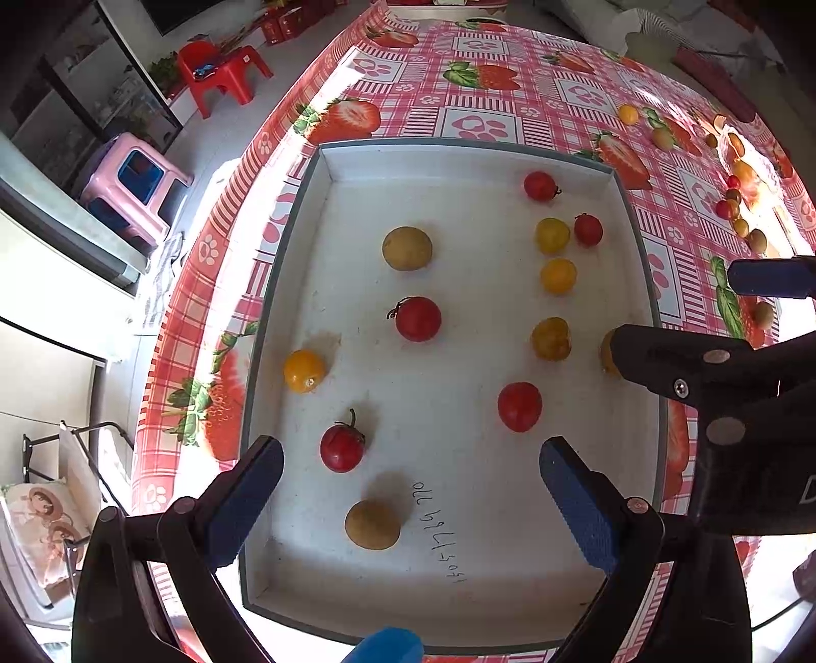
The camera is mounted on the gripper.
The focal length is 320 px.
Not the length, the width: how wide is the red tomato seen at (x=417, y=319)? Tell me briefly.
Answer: About 2.4 centimeters, judging by the image.
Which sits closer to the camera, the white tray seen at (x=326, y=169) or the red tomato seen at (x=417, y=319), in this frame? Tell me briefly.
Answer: The nearer one is the red tomato.
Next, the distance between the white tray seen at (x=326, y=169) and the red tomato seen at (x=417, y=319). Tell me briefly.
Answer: My estimate is 13.8 centimeters.
